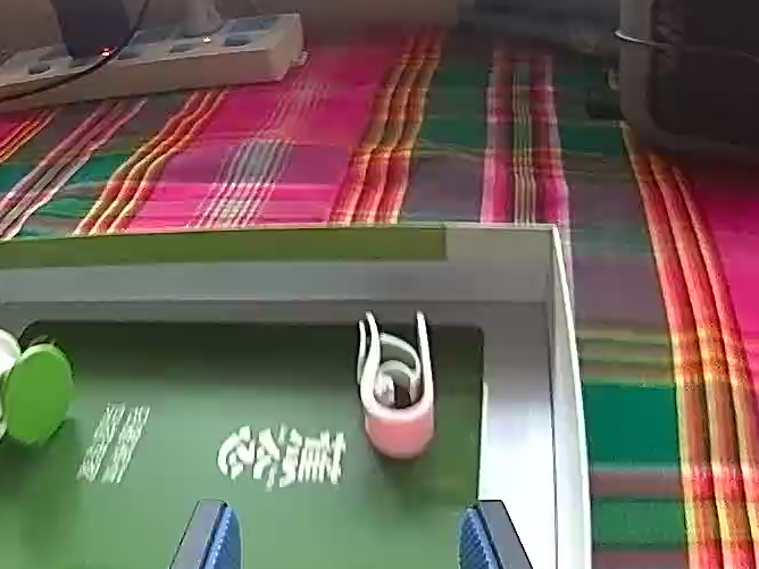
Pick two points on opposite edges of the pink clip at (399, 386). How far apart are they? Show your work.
Real span ≈ 2.3 cm
Endpoints: (358, 386), (433, 386)
Apparent span = 433 - 358 = 75 px
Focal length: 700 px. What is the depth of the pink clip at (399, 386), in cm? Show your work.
Depth = focal length * real span / apparent span = 700 * 2.3 / 75 = 21.5 cm
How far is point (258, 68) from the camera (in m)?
0.43
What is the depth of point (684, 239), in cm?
27.3
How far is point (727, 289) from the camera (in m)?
0.25
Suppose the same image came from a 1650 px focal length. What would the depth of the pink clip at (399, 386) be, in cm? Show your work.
Depth = focal length * real span / apparent span = 1650 * 2.3 / 75 = 50.6 cm
